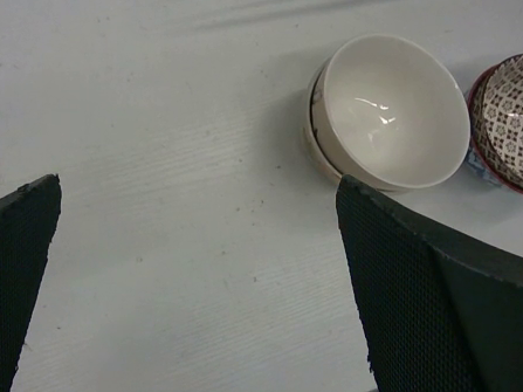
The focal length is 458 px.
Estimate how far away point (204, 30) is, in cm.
40.3
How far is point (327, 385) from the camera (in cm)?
34.9
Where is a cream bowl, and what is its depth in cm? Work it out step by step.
Location: (393, 109)
Edges: (310, 105), (469, 121)
Apparent size = √((469 - 310)² + (121 - 105)²) = 160 px
Real size ≈ 11.9 cm
Distance = focal length × real size / apparent size = 458 × 11.9 / 160 = 34.1 cm
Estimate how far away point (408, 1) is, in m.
0.451
